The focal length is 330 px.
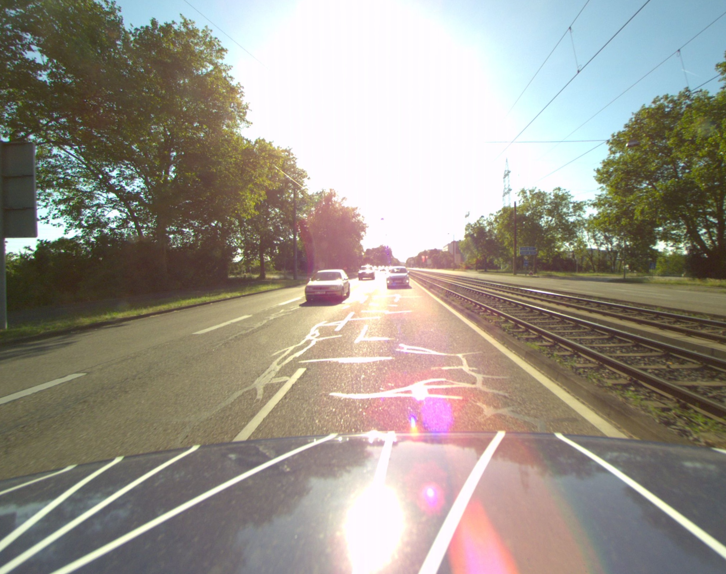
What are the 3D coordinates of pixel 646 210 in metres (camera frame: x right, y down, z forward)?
(23.71, -6.36, 24.69)

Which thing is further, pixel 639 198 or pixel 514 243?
pixel 514 243

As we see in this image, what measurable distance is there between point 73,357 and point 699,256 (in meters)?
43.2

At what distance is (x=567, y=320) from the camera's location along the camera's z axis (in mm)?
9211

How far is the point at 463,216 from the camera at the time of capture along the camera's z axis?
4252 centimetres

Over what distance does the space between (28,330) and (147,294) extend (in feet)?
41.8

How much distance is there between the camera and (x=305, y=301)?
53.6 ft

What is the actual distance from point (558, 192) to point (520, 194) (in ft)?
18.7

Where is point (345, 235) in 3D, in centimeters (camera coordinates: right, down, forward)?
(-296, -994, 6228)

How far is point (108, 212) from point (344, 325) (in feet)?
80.7

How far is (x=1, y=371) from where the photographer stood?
21.4 feet

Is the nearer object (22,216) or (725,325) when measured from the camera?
(725,325)

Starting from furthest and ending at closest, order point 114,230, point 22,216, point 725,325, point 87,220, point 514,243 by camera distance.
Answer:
point 514,243
point 87,220
point 114,230
point 22,216
point 725,325

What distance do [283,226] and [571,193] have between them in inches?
1776

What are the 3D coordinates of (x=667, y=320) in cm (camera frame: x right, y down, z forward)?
(850, 94, 836)

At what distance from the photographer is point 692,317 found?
27.9 ft

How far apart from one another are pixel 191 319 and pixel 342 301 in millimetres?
6006

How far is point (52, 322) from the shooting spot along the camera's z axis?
11.2 meters

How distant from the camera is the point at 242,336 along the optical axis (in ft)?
28.3

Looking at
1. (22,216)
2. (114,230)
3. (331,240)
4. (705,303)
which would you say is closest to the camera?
(22,216)

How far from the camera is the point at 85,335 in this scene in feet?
31.6

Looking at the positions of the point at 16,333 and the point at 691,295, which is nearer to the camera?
the point at 16,333

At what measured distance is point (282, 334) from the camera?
8.68 m
